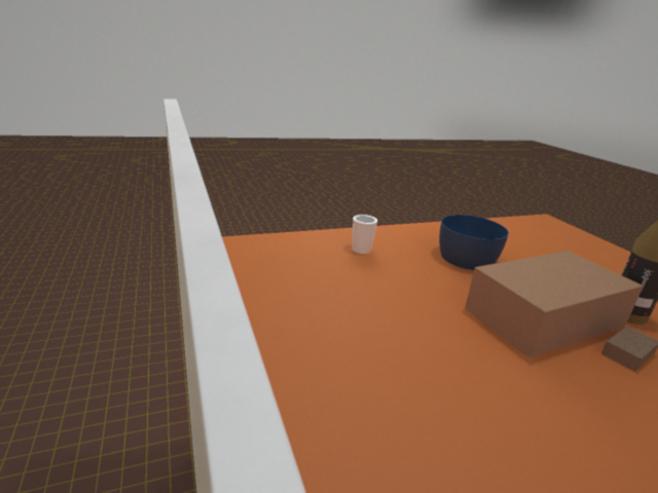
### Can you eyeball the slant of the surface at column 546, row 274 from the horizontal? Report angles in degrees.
0°.

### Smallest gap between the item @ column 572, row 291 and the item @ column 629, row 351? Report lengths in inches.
0.7 inches.

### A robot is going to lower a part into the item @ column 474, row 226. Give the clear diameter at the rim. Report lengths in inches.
4.8 inches.

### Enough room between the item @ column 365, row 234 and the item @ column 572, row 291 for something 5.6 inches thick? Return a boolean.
True

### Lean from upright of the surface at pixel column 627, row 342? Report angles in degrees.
90°.

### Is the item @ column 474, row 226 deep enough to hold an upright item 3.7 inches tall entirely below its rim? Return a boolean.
False

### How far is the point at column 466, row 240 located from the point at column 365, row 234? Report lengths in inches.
7.2 inches.

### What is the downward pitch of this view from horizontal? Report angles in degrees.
25°.

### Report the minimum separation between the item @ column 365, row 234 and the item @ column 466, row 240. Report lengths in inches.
4.9 inches.

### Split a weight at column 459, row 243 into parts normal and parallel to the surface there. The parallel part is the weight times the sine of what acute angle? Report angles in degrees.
86°.

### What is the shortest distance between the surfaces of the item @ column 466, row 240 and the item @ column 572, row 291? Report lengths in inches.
3.2 inches.

